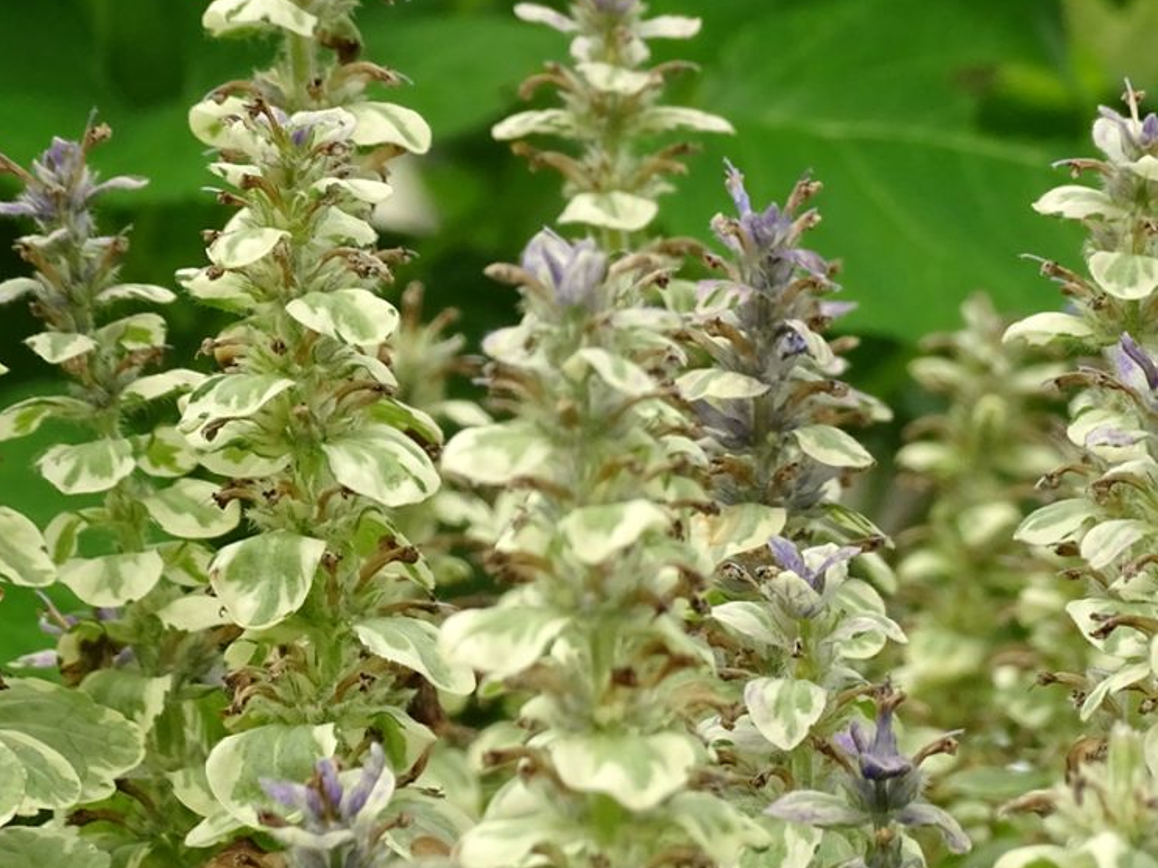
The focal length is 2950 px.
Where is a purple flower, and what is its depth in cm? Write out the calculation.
Pixel: (876, 792)
Edge pixels: (831, 745), (967, 851)
Span in pixels = sqrt((967 - 831)^2 + (851 - 745)^2) = 172 px
Physical span ≈ 2.2 cm
Distance = focal length * physical span / span in pixels = 2950 * 2.2 / 172 = 37.7 cm
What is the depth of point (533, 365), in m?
0.329
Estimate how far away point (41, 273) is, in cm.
40.5
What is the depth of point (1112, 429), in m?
0.381
